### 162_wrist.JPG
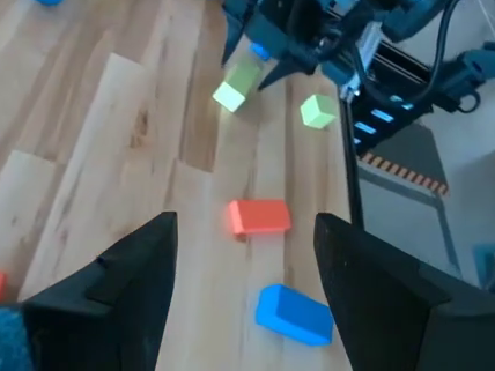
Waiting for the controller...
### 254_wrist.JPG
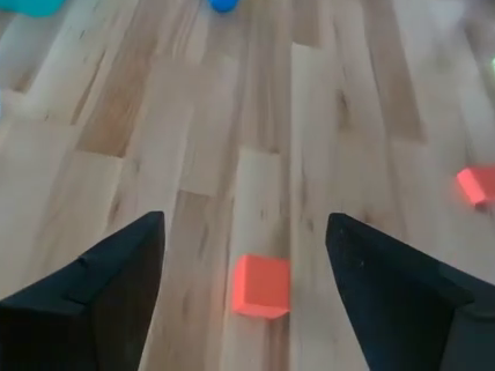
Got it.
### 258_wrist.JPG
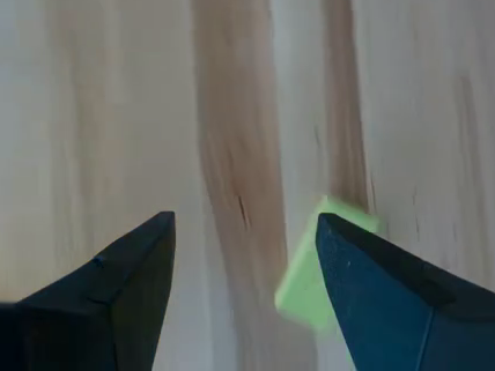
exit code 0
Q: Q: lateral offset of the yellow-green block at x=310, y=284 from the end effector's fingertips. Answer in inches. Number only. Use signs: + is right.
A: +1.5
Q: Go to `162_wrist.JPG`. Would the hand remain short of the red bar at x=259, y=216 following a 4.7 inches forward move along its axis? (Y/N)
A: Y
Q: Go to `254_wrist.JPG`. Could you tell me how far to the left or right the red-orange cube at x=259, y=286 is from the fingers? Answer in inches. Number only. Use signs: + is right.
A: +0.6
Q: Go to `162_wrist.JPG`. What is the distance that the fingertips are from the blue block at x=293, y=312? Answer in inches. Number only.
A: 9.4
